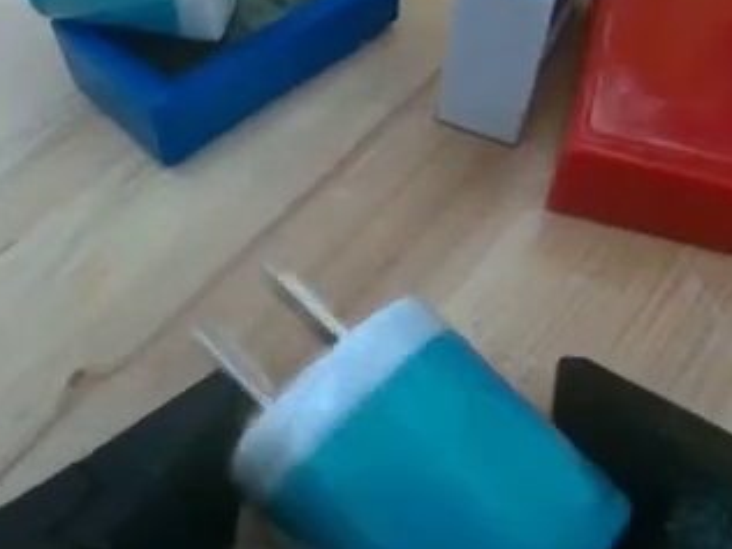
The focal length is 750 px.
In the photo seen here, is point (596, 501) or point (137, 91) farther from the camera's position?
point (137, 91)

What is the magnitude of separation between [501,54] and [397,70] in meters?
0.033

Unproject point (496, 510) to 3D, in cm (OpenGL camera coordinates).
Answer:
(1.3, -2.3, -7.4)

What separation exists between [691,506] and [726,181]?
2.51 inches

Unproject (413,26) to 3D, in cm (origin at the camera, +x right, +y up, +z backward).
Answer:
(1.0, 5.4, -16.3)

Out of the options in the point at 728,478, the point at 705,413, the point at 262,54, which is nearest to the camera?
the point at 728,478

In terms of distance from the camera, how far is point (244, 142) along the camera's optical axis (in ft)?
0.469

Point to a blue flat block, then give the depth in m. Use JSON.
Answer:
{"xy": [265, 42], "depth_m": 0.138}

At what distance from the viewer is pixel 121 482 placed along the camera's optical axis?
0.069 meters

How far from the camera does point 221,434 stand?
0.287 ft

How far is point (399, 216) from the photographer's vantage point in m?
0.134

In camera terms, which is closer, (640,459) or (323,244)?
(640,459)

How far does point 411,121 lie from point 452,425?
0.083 metres

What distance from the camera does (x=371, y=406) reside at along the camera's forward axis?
0.078m

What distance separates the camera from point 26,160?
139mm

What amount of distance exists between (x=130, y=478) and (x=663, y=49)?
0.381 ft

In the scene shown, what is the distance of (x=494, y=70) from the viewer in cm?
13.1

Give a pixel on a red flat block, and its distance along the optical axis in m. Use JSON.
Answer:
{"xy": [675, 82], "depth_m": 0.131}

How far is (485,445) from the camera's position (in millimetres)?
77
